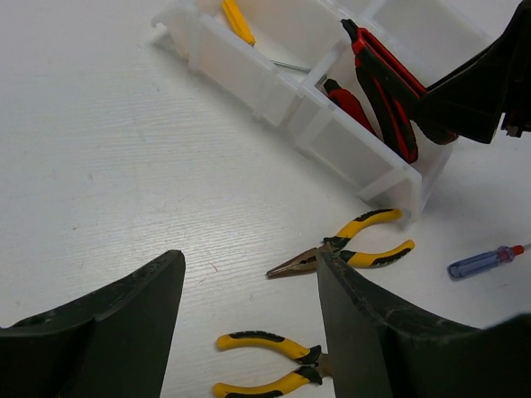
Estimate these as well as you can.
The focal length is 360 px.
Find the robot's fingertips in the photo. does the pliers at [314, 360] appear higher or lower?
The pliers at [314, 360] is lower in the photo.

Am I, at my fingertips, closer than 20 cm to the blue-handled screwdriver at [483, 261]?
no

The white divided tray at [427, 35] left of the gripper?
no

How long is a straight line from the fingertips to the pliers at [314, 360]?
From the fingertips, the distance to the pliers at [314, 360] comes to 21 cm.

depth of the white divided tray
The camera is separated from the white divided tray by 44 cm.

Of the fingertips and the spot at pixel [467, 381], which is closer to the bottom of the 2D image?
The spot at pixel [467, 381] is closer to the bottom edge than the fingertips.

